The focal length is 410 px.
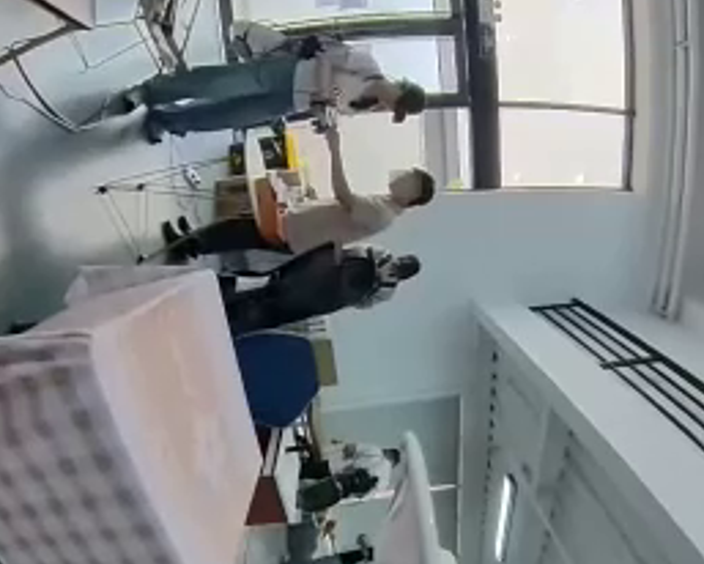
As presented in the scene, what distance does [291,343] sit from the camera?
1699 mm

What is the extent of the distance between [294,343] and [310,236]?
0.80m

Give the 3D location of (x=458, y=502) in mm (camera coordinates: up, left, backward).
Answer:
(-3066, -1526, -5130)

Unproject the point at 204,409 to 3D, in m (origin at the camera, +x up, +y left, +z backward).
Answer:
(-0.267, 0.331, -0.857)

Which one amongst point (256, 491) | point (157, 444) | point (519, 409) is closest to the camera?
point (157, 444)

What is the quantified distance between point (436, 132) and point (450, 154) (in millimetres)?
265

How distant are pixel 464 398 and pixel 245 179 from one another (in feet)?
11.15

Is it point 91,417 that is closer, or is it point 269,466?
point 91,417

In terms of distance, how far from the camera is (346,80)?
6.356 ft

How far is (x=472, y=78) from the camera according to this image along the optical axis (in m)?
4.16

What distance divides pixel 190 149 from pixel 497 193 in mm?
2932

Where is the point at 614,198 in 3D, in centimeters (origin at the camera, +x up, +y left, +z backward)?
(107.6, -287.7, -427.4)

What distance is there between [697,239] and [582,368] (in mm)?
2851

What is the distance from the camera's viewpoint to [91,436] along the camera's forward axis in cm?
51.6

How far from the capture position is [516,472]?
3756 millimetres

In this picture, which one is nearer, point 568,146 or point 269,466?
point 269,466

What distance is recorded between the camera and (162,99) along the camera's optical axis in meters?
2.08

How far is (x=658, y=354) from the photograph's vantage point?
9.906ft

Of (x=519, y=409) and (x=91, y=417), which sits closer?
(x=91, y=417)

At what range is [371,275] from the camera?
6.110 ft

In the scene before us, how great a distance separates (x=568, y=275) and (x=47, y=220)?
4.66 m

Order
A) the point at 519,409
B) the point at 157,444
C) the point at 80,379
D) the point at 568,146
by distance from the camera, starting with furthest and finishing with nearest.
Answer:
the point at 568,146 > the point at 519,409 > the point at 157,444 > the point at 80,379

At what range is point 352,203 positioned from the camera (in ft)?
7.48
